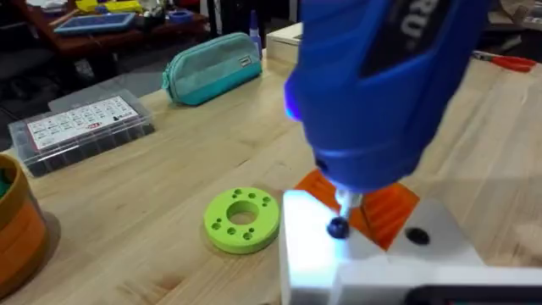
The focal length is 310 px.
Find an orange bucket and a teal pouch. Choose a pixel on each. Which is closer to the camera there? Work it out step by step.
Orange bucket: pixel (23, 229), depth ≈ 29.7 cm
Teal pouch: pixel (217, 64), depth ≈ 63.5 cm
Comparison: 29.7 < 63.5
Closer: orange bucket
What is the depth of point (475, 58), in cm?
78.0
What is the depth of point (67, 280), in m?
0.320
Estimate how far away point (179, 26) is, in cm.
149.5
